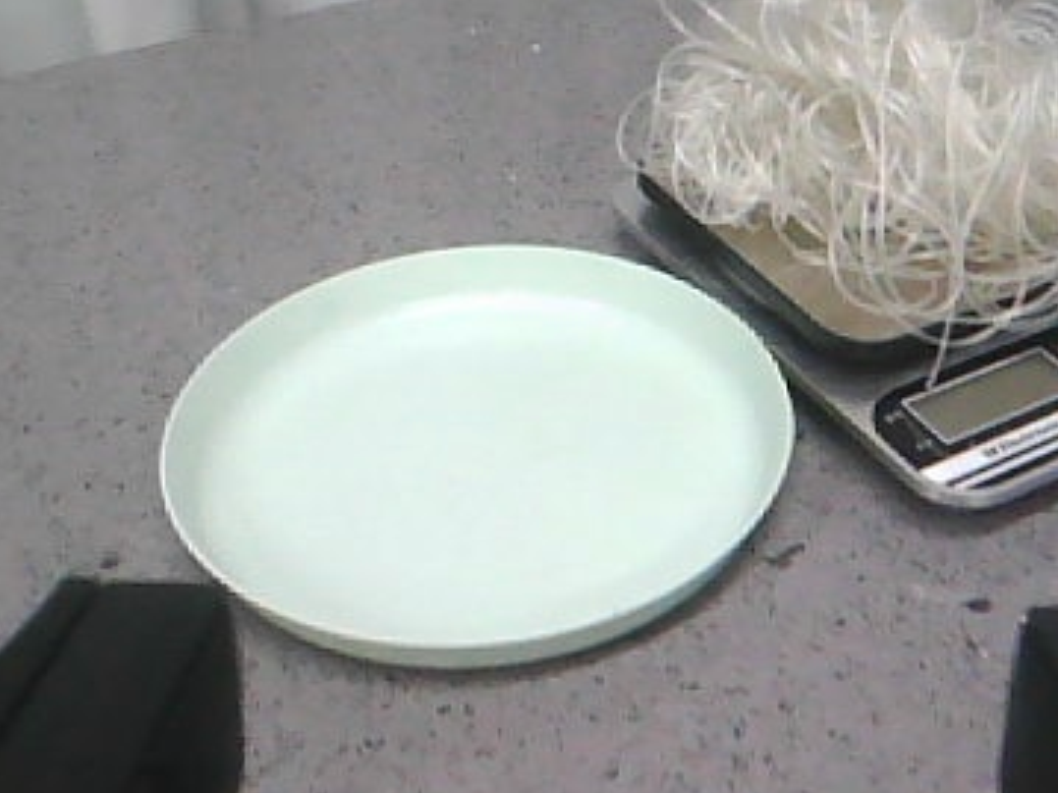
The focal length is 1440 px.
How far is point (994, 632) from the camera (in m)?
0.38
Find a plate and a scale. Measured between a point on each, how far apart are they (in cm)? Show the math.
Plate: at (490, 452), depth ≈ 44.0 cm
Scale: at (979, 423), depth ≈ 42.3 cm
Offset across the image ≈ 14.5 cm
Depth offset = 44.0 - 42.3 = 1.7 cm
Distance = √(offset across the image² + depth offset²) = √(14.5² + 1.7²) = 14.6 cm
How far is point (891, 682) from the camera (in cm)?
37.0
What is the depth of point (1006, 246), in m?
0.46
